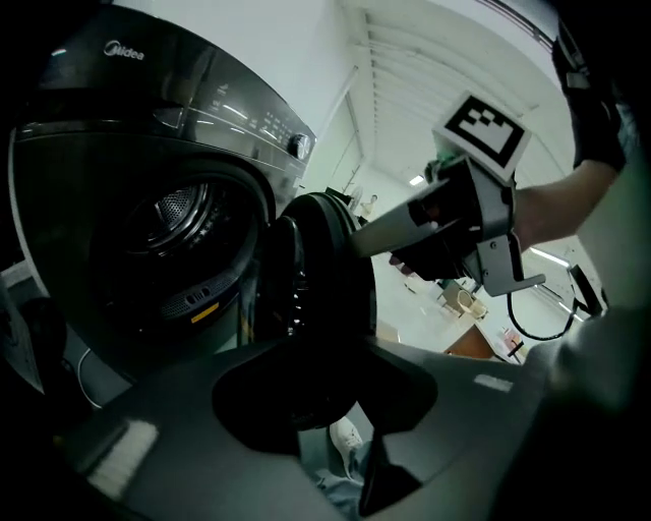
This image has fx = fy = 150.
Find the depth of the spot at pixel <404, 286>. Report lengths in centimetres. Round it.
Close to 309 cm.

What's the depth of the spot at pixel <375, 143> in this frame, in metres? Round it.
About 3.80 m from the camera.

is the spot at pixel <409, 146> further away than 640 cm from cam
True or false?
False.

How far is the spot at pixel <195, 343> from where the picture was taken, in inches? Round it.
Somewhere near 14 in.

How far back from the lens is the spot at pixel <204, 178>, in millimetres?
It's about 189 mm away.

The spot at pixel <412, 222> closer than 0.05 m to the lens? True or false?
False.

